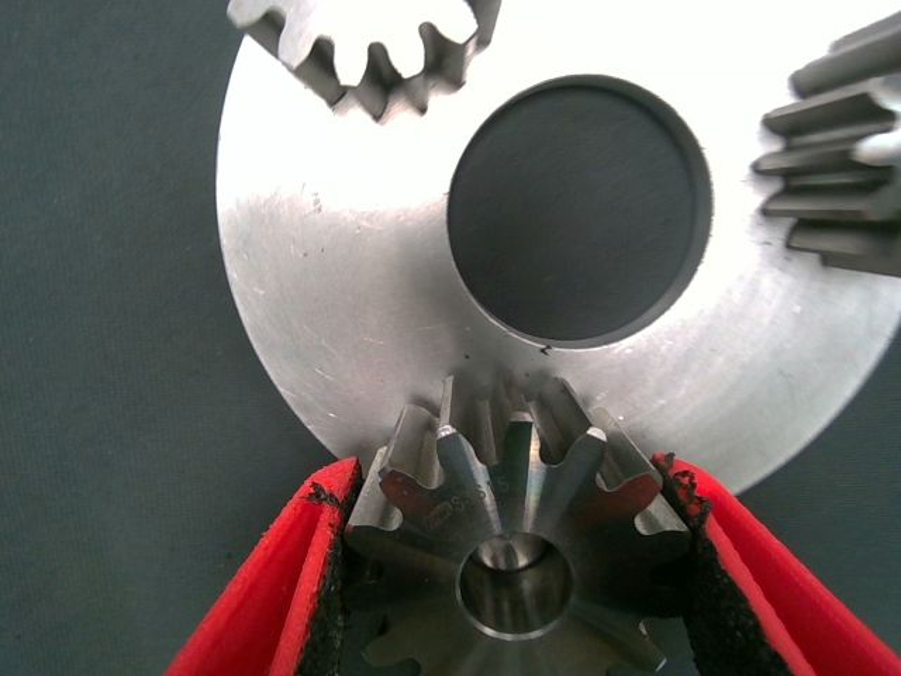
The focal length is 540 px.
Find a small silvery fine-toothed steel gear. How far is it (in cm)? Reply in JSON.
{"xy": [514, 521], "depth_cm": 7.4}
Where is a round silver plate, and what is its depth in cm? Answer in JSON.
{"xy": [361, 316], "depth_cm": 10.7}
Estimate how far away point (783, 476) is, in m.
0.124
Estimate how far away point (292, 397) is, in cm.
11.2
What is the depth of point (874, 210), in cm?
8.2
